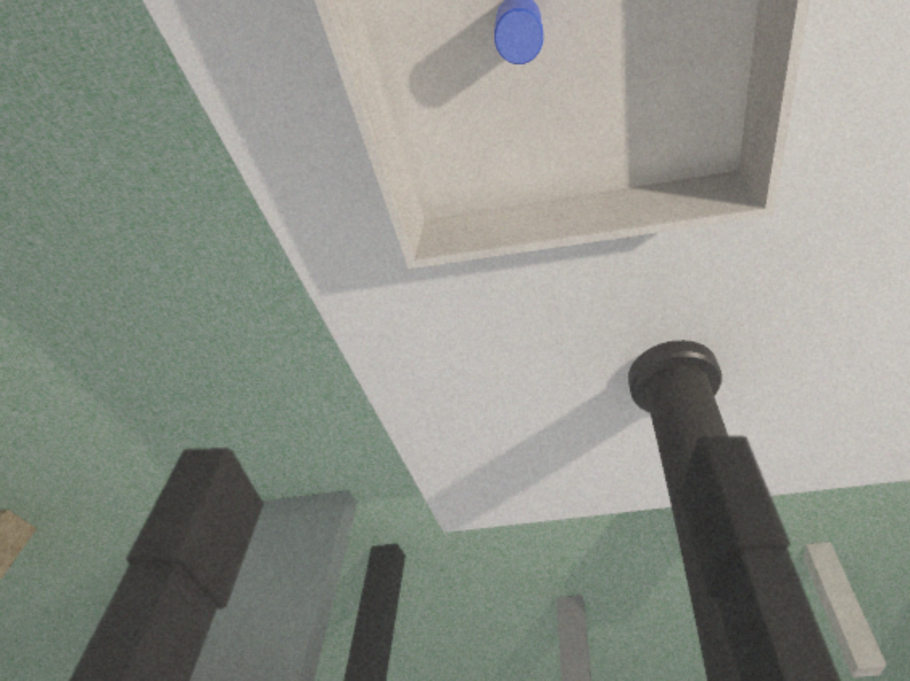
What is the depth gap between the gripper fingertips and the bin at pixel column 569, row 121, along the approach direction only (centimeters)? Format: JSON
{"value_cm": 33.6}
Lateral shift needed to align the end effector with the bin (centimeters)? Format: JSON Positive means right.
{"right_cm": 5.3}
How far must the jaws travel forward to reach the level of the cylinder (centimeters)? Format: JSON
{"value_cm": 29.3}
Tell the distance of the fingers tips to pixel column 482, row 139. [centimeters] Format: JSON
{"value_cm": 34.2}
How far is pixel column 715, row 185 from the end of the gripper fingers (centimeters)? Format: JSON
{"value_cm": 36.4}
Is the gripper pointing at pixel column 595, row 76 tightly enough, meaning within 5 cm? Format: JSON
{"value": false}
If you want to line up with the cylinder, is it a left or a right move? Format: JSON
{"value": "right"}
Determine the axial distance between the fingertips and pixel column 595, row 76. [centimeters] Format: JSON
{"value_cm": 33.5}
